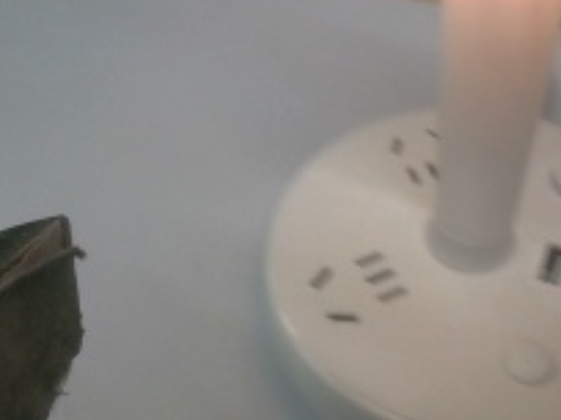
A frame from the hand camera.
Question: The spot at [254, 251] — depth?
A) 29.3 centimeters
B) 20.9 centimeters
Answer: B

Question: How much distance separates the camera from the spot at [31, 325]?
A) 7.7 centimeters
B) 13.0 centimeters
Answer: A

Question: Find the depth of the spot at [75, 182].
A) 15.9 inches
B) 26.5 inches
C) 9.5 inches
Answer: C

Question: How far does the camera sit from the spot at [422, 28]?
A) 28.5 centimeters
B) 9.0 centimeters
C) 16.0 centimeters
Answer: A

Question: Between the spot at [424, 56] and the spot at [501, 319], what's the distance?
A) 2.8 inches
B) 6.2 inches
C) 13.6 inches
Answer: B

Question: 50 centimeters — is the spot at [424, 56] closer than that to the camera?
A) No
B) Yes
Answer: B

